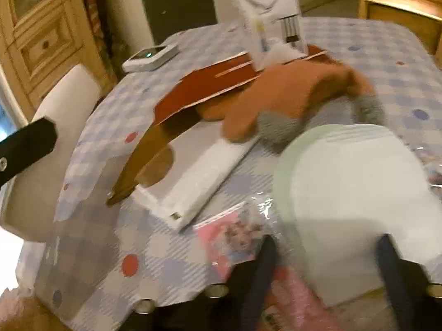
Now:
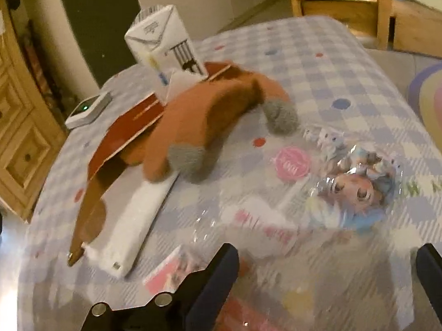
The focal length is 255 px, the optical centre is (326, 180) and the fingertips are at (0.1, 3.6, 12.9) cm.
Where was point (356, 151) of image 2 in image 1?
[432, 162]
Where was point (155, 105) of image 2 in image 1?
[241, 68]
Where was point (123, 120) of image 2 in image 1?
[201, 75]
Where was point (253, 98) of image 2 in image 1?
[342, 88]
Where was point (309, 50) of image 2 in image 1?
[390, 55]
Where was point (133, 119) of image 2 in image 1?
[215, 76]
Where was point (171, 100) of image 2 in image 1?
[267, 68]
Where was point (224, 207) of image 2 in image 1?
[301, 184]
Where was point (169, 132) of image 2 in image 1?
[265, 97]
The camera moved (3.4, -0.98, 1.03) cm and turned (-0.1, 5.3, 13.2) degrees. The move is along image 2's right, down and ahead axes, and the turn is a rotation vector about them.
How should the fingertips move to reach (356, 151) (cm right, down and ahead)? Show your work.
Same point in image 1: (432, 162)
Lens distortion: too large to triangulate
Depth ≈ 15.9 cm
Right of the camera = (x - centre x) × depth / focal length = (356 - 326) × 15.9 / 255 = 1.9 cm
Down from the camera = (y - centre y) × depth / focal length = (151 - 180) × 15.9 / 255 = -1.8 cm
From the fingertips = (right, down, depth) - fingertips = (1.9, -1.8, 15.9) - (0.1, 3.6, 12.9) = (1.8, -5.4, 3.0) cm
Between the fingers? no
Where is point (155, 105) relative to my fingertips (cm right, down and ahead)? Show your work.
Same point in image 1: (241, 68)
Lens distortion: too large to triangulate
Depth ≈ 16.3 cm
Right of the camera ≈ -13.7 cm
Down from the camera ≈ -6.1 cm
From the fingertips = (right, down, depth) - fingertips = (-13.7, -6.1, 16.3) - (0.1, 3.6, 12.9) = (-13.8, -9.7, 3.4) cm
Between the fingers? no
